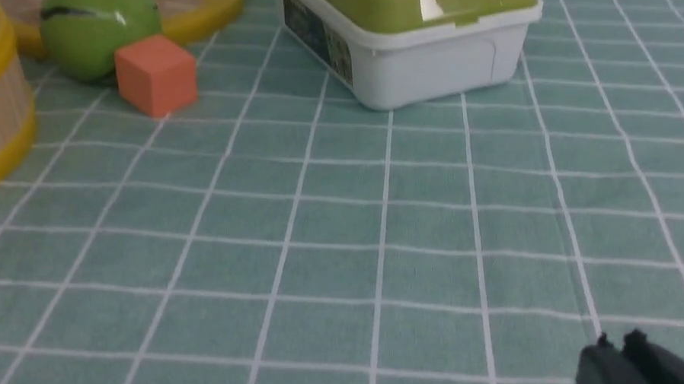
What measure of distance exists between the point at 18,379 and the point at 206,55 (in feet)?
1.010

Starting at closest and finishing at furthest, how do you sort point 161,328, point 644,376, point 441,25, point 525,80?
point 644,376
point 161,328
point 441,25
point 525,80

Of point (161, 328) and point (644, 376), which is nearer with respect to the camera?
point (644, 376)

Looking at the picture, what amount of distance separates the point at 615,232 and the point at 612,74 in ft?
0.636

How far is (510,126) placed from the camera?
17.25 inches

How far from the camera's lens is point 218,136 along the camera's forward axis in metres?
0.425

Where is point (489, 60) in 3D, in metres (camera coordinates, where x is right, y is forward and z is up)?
(0.097, 0.461, 0.087)

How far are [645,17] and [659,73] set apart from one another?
11.0 cm

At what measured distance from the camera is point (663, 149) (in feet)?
1.367

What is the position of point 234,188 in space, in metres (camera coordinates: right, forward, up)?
(-0.059, 0.379, 0.002)

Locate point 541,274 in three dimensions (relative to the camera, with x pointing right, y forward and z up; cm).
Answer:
(9.4, 32.3, -3.9)

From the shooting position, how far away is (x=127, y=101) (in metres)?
0.455

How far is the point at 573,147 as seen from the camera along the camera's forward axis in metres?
0.417

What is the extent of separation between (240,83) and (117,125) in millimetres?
92

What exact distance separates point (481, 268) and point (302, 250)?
87 mm

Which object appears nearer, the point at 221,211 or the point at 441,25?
the point at 221,211

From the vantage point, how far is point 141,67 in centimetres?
42.8

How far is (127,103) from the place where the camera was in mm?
458

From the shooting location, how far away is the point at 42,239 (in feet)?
1.122

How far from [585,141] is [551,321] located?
163mm

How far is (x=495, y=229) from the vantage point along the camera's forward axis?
0.351 m

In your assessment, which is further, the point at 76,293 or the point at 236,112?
the point at 236,112

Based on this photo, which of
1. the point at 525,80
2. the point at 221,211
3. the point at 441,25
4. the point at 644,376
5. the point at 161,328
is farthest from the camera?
the point at 525,80
